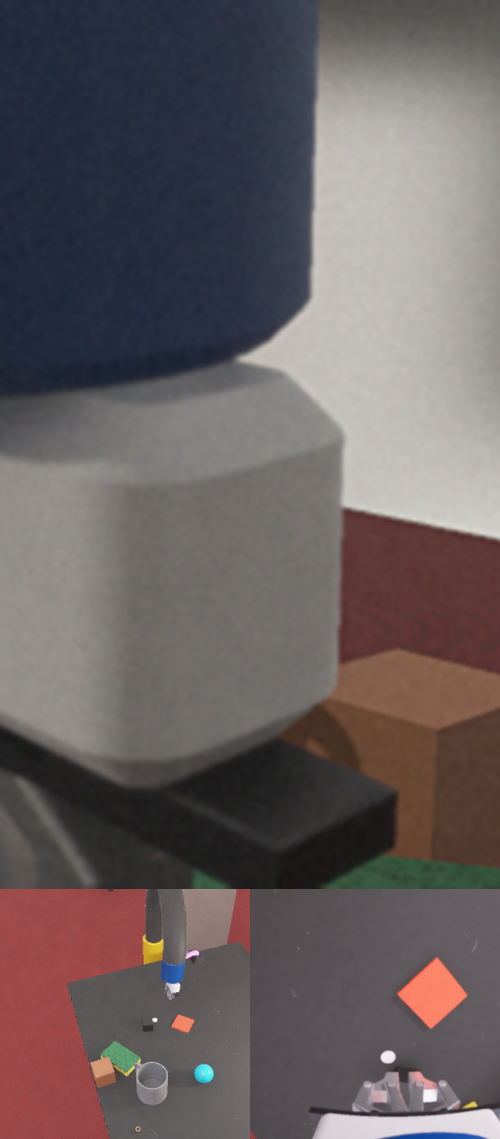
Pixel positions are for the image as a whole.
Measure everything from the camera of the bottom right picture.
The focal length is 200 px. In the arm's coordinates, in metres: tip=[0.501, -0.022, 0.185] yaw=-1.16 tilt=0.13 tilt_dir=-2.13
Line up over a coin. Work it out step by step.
Coin: pixel (387, 1056)
Going straight down, the gripper lands at: (391, 1021)
Gap right in the picture ≈ -0.005 m
Gap up in the picture ≈ -0.048 m
Picture right, in the arm's axes = (cos(yaw), sin(yaw)) = (cos(-1.16), sin(-1.16)) = (0.399, -0.917)
Picture up, in the arm's axes = (-sin(yaw), cos(yaw)) = (0.917, 0.399)
Move = gap right × picture right + gap up × picture up = -0.005 × (0.399, -0.917) + (-0.048) × (0.917, 0.399) = (-0.046, -0.015) m
Target = tip + move = (0.501, -0.022) + (-0.046, -0.015) = (0.455, -0.037) m
Length of the move = √((-0.046)² + (-0.015)²) = 0.048 m
Lined up already (within 0.02 m)? 0.048 ≥ 0.02, so no
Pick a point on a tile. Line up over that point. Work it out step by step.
Tile: pixel (432, 993)
Going straight down, the gripper lands at: (391, 1021)
Gap right in the picture ≈ 0.046 m
Gap up in the picture ≈ 0.036 m
Picture right, in the arm's axes = (cos(yaw), sin(yaw)) = (cos(-1.16), sin(-1.16)) = (0.399, -0.917)
Picture up, in the arm's axes = (-sin(yaw), cos(yaw)) = (0.917, 0.399)
Move = gap right × picture right + gap up × picture up = 0.046 × (0.399, -0.917) + 0.036 × (0.917, 0.399) = (0.051, -0.028) m
Target = tip + move = (0.501, -0.022) + (0.051, -0.028) = (0.552, -0.050) m
Length of the move = √(0.051² + (-0.028)²) = 0.058 m
Lined up already (within 0.02 m)? 0.058 ≥ 0.02, so no
